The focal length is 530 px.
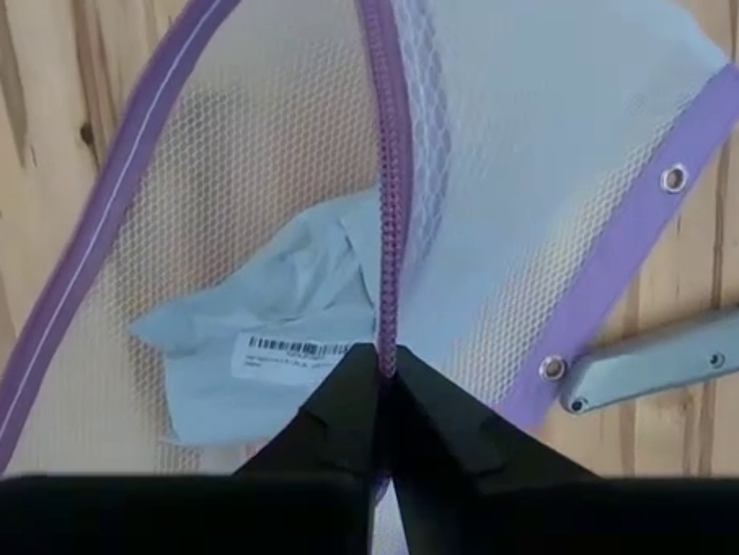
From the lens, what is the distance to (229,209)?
23.9cm

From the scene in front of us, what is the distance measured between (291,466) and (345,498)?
26mm

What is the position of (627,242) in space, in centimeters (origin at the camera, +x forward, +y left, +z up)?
(25.8, -12.2, 1.7)

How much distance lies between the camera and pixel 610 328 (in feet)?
0.915

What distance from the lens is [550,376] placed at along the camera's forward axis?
0.867 ft

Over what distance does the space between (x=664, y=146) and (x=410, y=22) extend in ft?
0.430

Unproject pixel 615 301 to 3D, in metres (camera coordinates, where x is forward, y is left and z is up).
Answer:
(0.267, -0.121, -0.012)

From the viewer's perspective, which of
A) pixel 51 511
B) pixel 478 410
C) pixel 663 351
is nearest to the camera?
pixel 51 511

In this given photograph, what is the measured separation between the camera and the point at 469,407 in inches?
3.01

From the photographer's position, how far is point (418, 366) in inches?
3.59

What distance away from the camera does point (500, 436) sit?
0.068 meters

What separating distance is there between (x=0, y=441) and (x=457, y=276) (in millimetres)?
235

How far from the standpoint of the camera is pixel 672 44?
24.8 centimetres

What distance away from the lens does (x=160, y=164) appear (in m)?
0.232

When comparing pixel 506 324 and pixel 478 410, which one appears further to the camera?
pixel 506 324

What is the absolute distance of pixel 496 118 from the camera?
9.31 inches

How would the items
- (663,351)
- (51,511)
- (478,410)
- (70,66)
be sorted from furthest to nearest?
(663,351)
(70,66)
(478,410)
(51,511)

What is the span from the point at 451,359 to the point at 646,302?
110 millimetres

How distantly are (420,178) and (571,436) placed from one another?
0.530ft

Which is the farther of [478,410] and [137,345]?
[137,345]

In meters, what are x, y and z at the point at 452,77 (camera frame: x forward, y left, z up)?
(0.232, -0.036, 0.087)

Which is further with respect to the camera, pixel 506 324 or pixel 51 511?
pixel 506 324

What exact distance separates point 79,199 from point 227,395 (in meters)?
0.112
